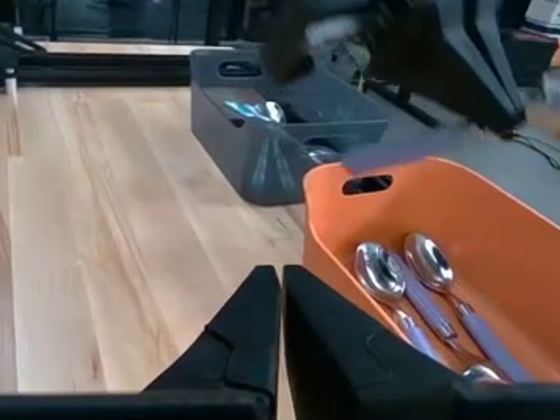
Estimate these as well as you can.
[request] Estimate the distance from the camera to the orange bin at (413, 286). Measure in millimeters. Digits only.
[reply] 368
[request] Is the surface at (458, 414) more remote from the camera than the surface at (380, 223)? True or false?
[reply] False
[request] Tell me how far it is between the orange bin at (413, 286) and the surface at (380, 223). Measure in millimeters. Digits only.
[reply] 58
[request] please estimate depth for the surface at (433, 83)
Measure in millimeters. Digits only.
[reply] 262
